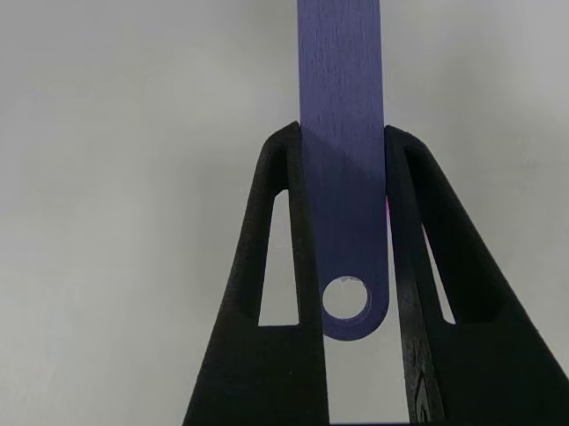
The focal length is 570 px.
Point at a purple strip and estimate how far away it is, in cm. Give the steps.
Pixel: (339, 13)
Edge pixels: (302, 136), (382, 133)
Span in the image = sqrt((382 - 302)^2 + (136 - 133)^2) = 80 px
Real span ≈ 1.7 cm
Distance from the camera = focal length * real span / span in the image = 570 * 1.7 / 80 = 12.1 cm
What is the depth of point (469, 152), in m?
0.20
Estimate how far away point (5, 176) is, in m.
0.20
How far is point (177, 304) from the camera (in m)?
0.19
